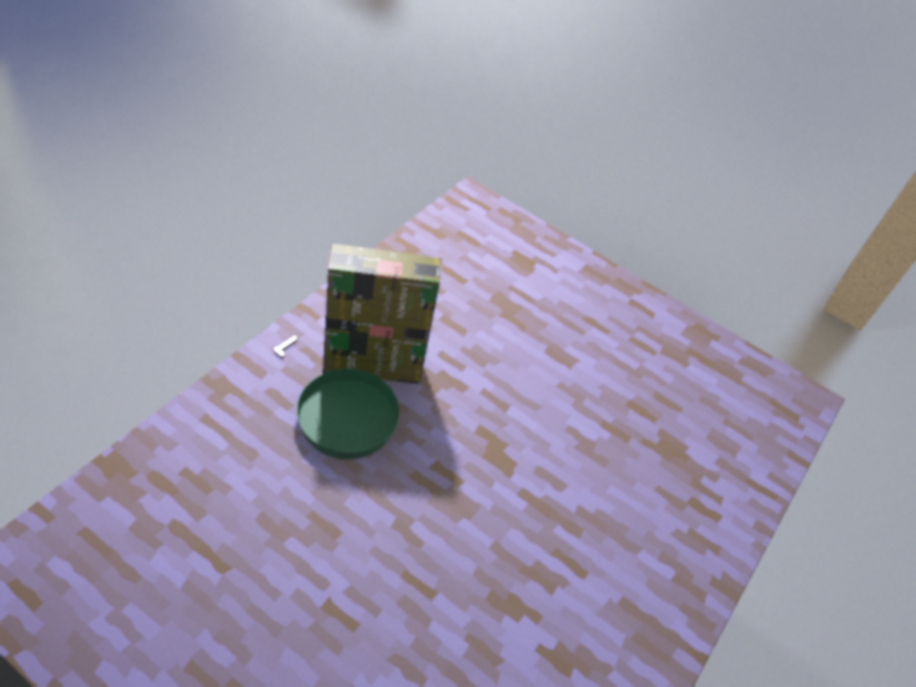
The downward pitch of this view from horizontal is 49°.
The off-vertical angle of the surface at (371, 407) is 90°.
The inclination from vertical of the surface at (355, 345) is 0°.
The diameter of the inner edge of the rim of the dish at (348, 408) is 0.134 meters.
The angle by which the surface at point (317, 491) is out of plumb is 90°.
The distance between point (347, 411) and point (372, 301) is 0.168 meters.
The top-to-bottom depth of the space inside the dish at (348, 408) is 0.020 meters.
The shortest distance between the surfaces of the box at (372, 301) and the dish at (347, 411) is 0.006 meters.
